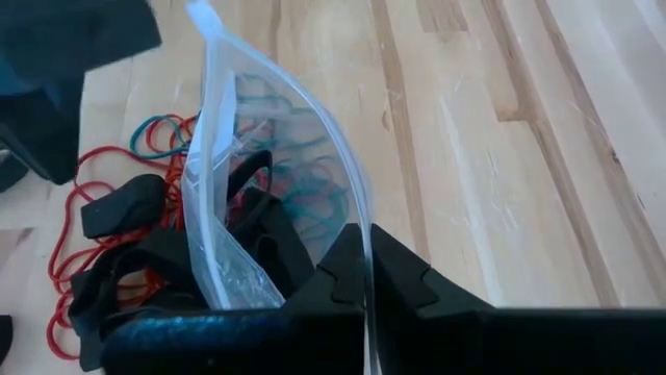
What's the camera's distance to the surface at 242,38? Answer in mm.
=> 308mm
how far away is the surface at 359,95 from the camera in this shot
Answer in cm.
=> 28.6cm
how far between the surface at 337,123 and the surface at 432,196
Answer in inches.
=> 3.7in
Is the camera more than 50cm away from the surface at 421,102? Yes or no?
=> No
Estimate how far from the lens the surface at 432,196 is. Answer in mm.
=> 252mm
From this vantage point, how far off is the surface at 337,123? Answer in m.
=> 0.275m
